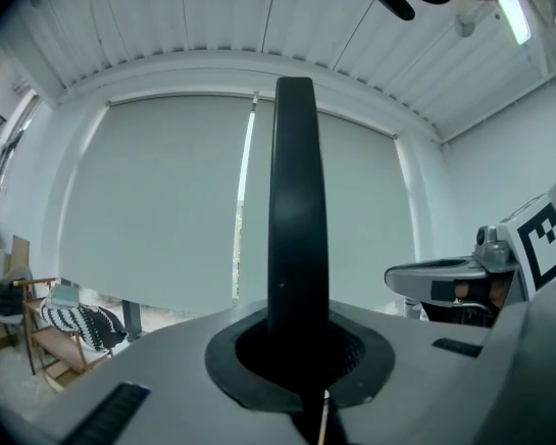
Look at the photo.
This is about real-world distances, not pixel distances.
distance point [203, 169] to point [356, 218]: 1.40 m
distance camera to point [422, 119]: 1.53 m
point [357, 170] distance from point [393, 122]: 1.08 m
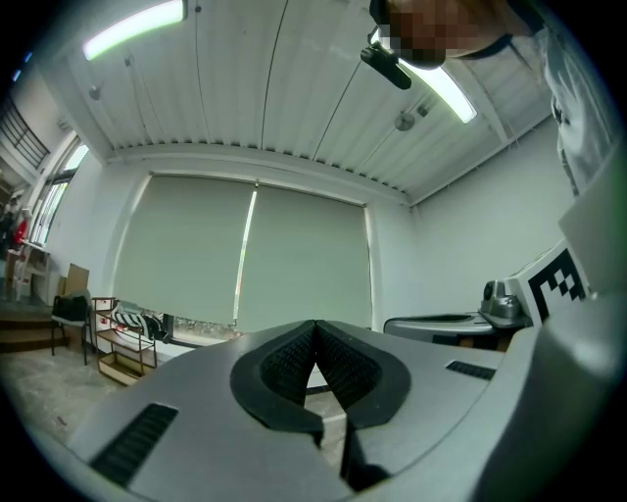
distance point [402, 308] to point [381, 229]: 1.37 m
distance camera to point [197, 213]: 1.71 m
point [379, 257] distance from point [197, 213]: 2.79 m
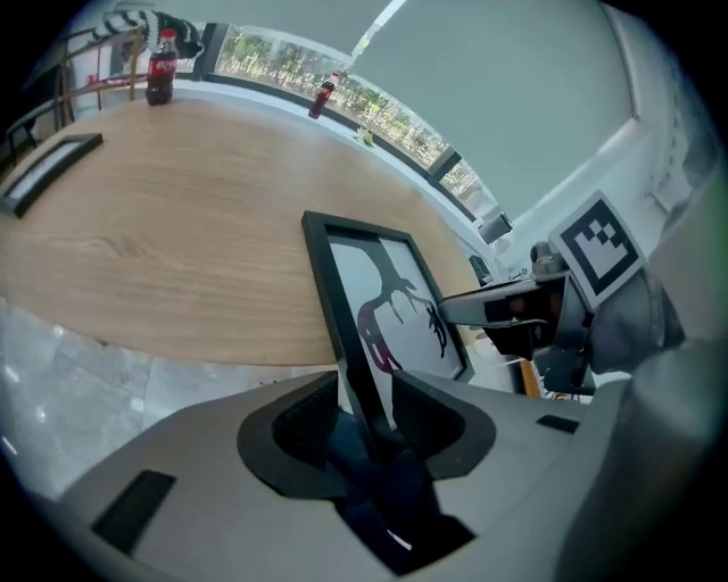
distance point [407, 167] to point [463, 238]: 0.73 m
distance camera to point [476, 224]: 1.41 m
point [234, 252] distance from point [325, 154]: 0.28 m
